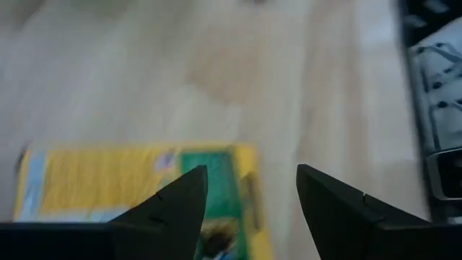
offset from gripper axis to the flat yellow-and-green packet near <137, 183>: Left by 5.5 cm; down by 0.5 cm.
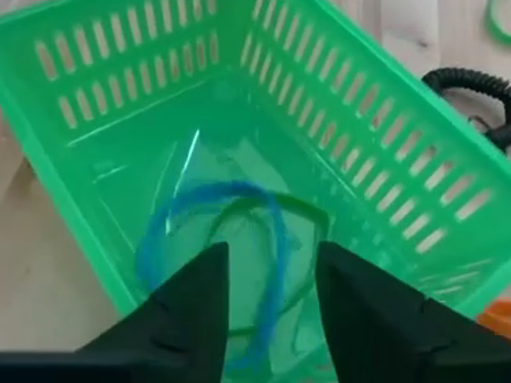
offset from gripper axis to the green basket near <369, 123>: Right by 3.8 cm; up by 2.0 cm.
